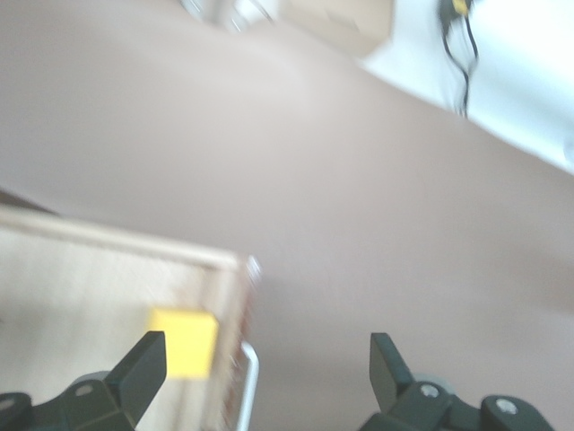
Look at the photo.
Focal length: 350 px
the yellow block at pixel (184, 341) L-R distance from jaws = Left 8.2 cm
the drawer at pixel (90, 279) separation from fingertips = 21.8 cm
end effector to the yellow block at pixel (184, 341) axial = 13.3 cm
